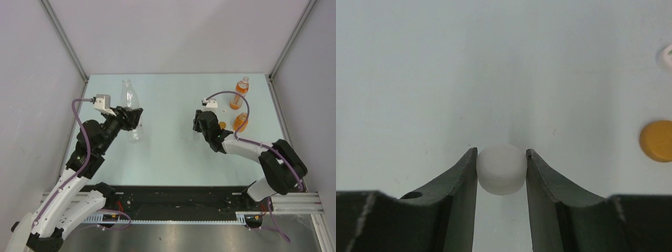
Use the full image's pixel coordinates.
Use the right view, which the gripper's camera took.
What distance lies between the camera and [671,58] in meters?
0.226

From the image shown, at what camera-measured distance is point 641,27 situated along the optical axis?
0.241m

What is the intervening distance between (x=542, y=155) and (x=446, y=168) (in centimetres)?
10.5

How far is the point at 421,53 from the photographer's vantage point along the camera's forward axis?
285 millimetres

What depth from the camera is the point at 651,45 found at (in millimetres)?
234

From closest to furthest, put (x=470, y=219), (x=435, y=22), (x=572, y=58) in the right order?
(x=470, y=219) < (x=572, y=58) < (x=435, y=22)

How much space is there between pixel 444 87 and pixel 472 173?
175 millimetres

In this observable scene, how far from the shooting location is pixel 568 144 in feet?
0.745

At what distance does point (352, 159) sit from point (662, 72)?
36.0 cm

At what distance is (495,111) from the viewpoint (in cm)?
24.9

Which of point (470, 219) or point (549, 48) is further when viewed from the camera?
point (549, 48)

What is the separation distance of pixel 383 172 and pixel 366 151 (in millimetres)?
36

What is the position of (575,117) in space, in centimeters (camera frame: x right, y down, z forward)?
(7.4, -0.9, 23.2)

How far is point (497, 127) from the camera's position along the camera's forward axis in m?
0.245

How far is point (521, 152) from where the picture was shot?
0.480 feet

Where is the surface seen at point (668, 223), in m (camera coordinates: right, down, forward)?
(0.023, 0.014, 0.031)

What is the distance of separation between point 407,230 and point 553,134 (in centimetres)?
19.9

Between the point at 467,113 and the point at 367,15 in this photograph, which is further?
the point at 367,15

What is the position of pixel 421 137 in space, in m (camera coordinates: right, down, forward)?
(-0.095, 0.014, 0.259)

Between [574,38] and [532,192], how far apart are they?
7.99 inches

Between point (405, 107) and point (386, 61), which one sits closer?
point (405, 107)

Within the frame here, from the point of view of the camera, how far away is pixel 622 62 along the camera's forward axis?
0.774 ft

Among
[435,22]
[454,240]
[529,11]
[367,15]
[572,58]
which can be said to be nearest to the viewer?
[454,240]
